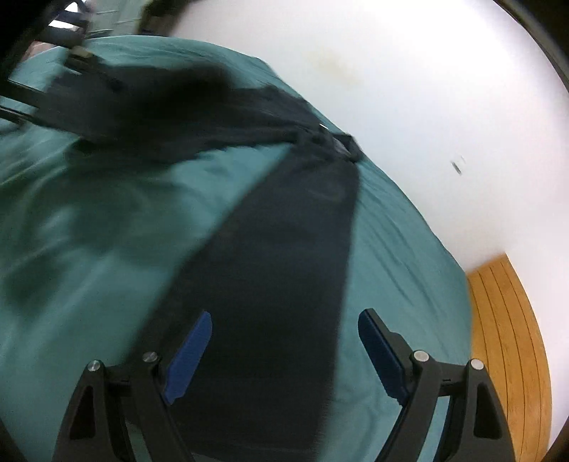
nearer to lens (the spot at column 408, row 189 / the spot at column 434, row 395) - The spot at column 434, row 395.
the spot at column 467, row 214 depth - 44.1 in.
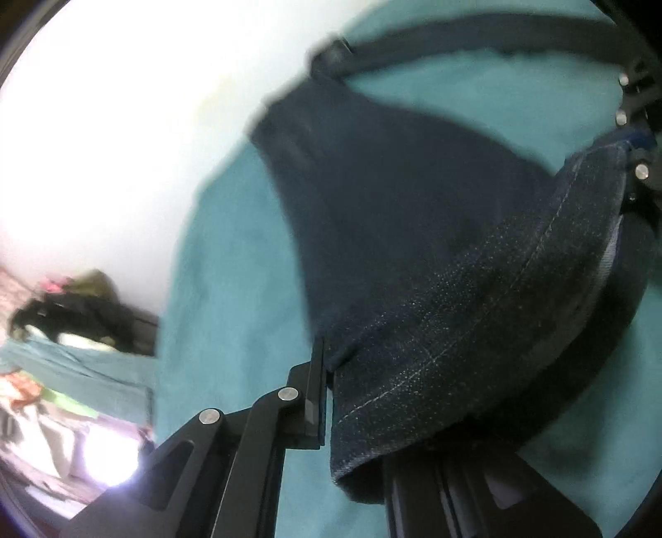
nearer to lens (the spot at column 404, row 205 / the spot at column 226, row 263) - The spot at column 404, row 205.
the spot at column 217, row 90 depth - 34.6 in.
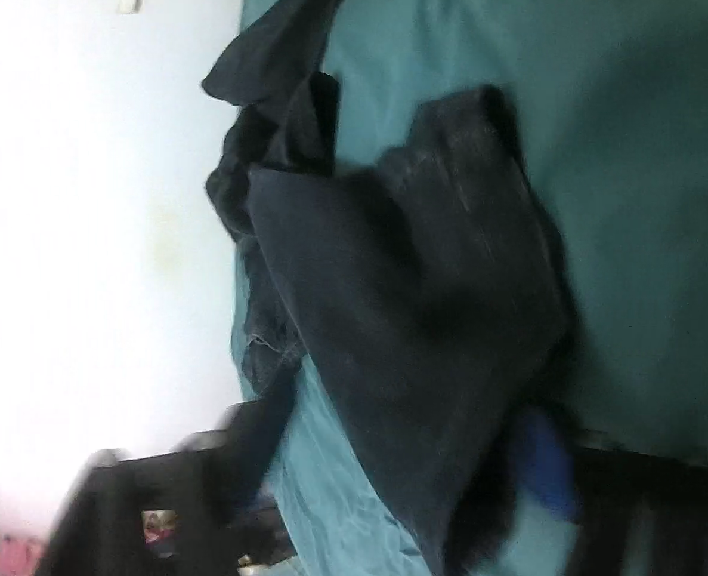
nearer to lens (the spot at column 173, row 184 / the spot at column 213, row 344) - The spot at column 173, row 184.
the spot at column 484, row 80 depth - 3.5 in.
